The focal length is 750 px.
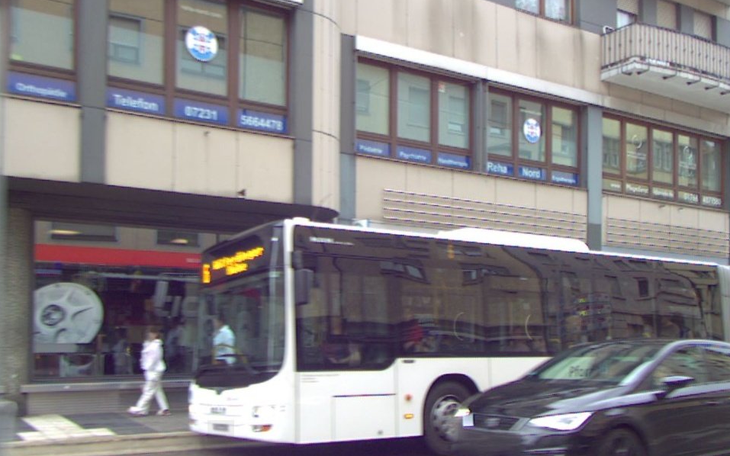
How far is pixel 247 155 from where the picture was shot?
1253 cm

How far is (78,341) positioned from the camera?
38.9ft

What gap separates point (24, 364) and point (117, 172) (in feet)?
10.7

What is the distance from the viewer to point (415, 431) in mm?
9105

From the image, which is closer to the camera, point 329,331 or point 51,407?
point 329,331

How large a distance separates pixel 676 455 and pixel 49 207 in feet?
30.9

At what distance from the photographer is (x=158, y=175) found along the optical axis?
38.1 ft

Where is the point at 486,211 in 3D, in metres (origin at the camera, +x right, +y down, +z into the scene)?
(2.67, -0.32, 17.18)

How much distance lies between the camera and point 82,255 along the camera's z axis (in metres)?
12.1

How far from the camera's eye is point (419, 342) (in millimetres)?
9856

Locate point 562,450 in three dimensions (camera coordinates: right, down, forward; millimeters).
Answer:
(1838, 1999, 6991)

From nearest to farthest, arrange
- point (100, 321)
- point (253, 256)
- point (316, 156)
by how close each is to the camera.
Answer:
point (253, 256)
point (100, 321)
point (316, 156)

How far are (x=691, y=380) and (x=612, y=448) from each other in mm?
1985

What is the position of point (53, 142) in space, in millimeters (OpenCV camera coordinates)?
(-4518, -1196, 10767)

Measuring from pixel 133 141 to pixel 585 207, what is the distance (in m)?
11.7

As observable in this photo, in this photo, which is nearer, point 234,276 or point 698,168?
point 234,276

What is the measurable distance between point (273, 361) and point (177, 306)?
5112 millimetres

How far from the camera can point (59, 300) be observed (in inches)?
470

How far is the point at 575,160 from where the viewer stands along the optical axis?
19.2 m

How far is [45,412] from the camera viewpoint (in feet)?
37.5

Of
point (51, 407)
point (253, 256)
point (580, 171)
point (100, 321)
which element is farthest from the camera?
point (580, 171)

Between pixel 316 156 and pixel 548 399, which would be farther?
pixel 316 156

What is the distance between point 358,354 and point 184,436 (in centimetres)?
289
